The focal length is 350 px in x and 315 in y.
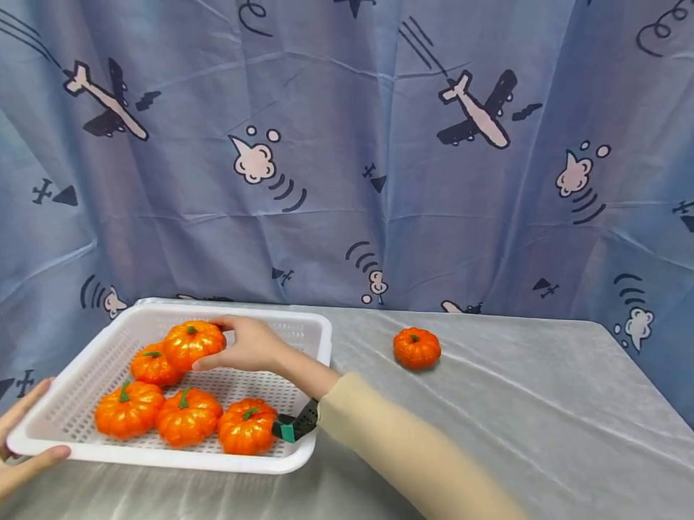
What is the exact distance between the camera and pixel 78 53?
1.733 feet

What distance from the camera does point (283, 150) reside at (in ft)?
1.995

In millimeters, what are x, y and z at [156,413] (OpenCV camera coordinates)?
(-264, 235, 483)

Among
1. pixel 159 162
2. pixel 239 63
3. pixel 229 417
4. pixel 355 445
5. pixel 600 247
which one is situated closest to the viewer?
pixel 355 445

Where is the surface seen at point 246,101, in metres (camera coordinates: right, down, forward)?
(-0.163, -0.285, 0.567)

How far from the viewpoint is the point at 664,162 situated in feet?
1.837

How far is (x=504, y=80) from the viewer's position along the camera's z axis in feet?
1.741

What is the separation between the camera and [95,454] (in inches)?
15.20

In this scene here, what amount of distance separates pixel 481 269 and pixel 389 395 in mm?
329

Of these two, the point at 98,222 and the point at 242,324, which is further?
the point at 98,222

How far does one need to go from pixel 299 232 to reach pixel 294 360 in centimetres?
34.3

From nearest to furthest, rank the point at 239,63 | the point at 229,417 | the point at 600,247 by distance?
the point at 229,417, the point at 239,63, the point at 600,247

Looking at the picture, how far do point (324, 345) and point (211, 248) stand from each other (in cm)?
33.0

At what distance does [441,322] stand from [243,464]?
1.573 ft

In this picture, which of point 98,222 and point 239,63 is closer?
point 239,63

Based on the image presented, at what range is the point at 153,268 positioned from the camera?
71.9cm

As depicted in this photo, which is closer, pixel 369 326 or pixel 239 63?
pixel 239 63

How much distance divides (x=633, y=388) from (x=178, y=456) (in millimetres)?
719

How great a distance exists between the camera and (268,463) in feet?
1.266

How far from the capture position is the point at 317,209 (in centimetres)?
66.8

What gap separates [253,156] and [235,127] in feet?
0.185

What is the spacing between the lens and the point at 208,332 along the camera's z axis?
0.504 m

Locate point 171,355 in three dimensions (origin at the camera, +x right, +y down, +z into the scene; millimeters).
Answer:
(-237, 144, 473)
